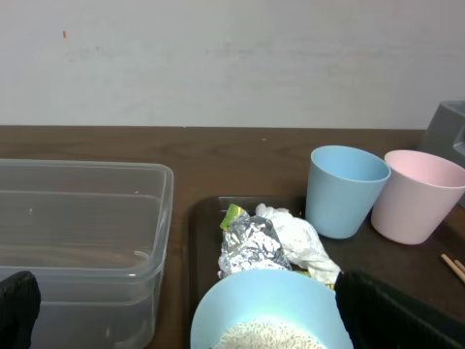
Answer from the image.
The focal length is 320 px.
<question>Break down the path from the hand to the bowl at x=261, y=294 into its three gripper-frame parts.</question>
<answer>0.06 m to the right, 0.12 m down and 0.11 m forward</answer>
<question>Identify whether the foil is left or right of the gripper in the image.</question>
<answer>right</answer>
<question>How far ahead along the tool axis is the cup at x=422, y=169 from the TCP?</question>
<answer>0.24 m</answer>
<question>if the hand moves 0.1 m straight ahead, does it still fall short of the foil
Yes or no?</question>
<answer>yes</answer>
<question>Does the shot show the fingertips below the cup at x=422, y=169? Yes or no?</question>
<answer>yes</answer>
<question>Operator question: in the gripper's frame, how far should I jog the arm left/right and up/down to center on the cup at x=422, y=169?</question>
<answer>0.26 m to the right and 0.07 m down</answer>
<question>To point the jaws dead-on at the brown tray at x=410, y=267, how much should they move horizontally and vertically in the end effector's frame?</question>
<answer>0.22 m to the right and 0.15 m down</answer>
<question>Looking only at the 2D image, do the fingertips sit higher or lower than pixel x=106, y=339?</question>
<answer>higher</answer>
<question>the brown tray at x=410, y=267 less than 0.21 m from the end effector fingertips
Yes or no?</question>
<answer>no</answer>
